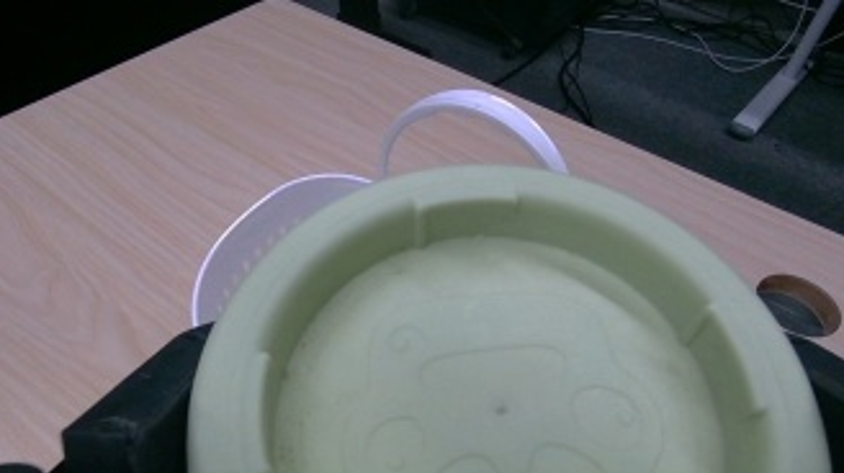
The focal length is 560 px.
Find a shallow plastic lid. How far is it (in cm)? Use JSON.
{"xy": [505, 430], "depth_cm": 7.1}
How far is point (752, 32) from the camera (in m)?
1.89
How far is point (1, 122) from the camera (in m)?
0.43
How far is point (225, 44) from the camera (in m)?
0.51
